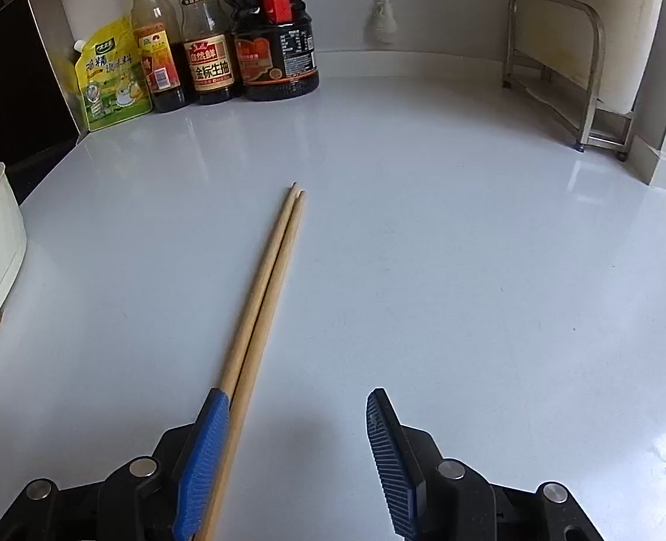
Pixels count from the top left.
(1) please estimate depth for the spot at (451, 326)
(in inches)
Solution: 6.7 inches or so.
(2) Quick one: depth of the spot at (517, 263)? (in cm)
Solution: 20.0 centimeters.
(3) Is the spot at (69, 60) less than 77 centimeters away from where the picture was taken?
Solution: Yes.
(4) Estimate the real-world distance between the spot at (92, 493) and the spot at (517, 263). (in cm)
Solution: 22.8 centimeters or so.
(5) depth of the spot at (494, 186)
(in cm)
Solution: About 25.8 centimeters from the camera.
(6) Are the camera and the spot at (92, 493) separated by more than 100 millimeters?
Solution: No.
